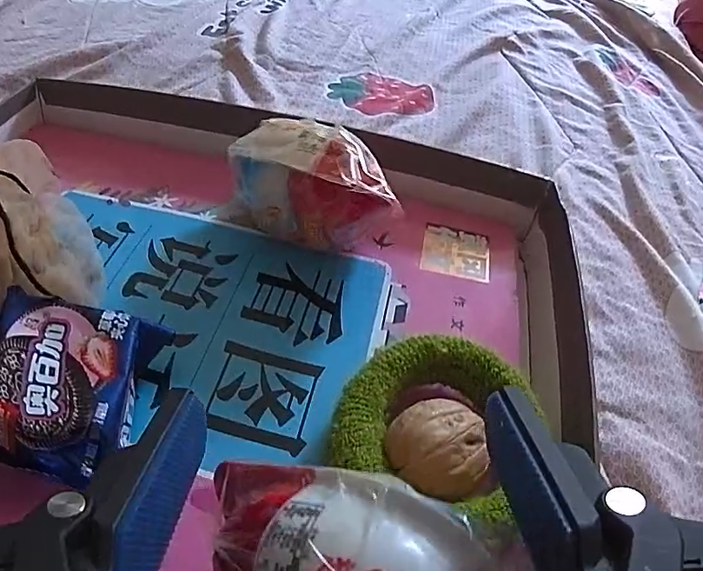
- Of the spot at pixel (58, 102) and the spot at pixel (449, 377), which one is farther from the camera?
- the spot at pixel (58, 102)
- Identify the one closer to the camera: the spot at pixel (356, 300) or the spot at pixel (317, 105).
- the spot at pixel (356, 300)
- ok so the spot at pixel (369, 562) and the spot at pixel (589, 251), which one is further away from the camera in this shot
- the spot at pixel (589, 251)
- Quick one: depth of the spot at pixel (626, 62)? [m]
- 0.45m
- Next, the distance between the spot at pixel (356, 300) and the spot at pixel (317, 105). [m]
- 0.16m
